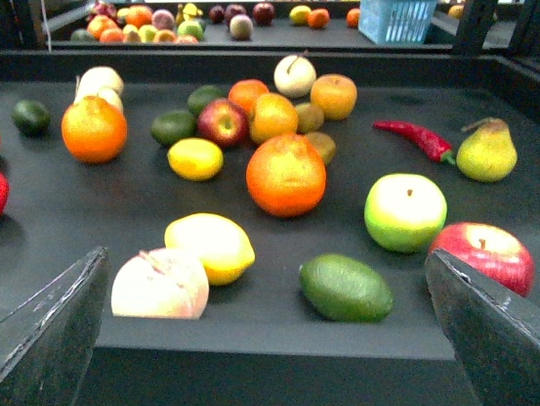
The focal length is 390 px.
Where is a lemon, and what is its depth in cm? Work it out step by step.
Position in the image: (194, 158)
Edges: (167, 159), (224, 159)
Size in pixels = 224 − 167 = 57 px
Actual size ≈ 8.3 cm
Depth = focal length × actual size / size in pixels = 390 × 8.3 / 57 = 56.8 cm
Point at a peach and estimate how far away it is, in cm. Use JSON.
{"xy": [161, 286], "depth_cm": 30.6}
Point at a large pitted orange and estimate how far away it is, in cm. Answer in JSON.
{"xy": [285, 175], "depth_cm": 45.7}
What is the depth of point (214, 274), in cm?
36.4
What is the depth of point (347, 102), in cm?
73.1
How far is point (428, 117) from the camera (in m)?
0.762
